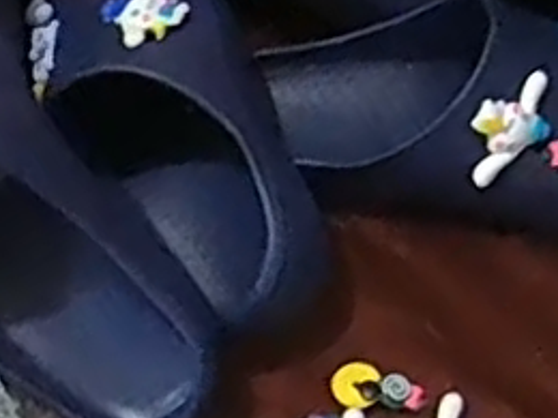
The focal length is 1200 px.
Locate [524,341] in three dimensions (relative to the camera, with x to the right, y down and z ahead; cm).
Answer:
(12.9, 7.0, 62.3)

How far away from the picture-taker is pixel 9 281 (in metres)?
0.584

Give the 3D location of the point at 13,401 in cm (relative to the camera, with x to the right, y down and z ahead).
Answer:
(-12.6, 9.2, 57.3)

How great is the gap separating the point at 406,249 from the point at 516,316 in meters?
0.070

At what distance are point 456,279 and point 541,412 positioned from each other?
0.291ft

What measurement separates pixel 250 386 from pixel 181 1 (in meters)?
0.202

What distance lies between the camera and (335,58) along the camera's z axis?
2.293 feet

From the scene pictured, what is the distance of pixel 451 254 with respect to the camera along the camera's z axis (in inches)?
25.71

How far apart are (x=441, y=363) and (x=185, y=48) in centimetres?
20.8

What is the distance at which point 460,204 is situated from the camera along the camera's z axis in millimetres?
645

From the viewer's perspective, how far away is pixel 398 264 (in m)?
0.650

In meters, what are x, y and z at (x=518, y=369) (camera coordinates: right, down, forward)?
(0.124, 0.083, 0.614)

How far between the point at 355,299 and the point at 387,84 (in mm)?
126

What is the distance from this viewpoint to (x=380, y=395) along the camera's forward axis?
0.595 m

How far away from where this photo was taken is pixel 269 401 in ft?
1.991

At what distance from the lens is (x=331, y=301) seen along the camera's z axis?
62.5 centimetres

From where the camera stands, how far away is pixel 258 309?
23.04 inches
